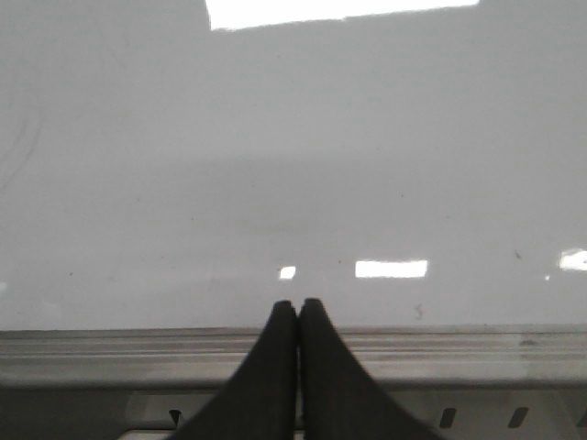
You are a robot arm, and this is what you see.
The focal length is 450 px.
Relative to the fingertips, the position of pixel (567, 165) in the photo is higher.
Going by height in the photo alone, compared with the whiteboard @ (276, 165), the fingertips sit lower.
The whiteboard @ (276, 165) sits 71 millimeters from the gripper's fingertips.
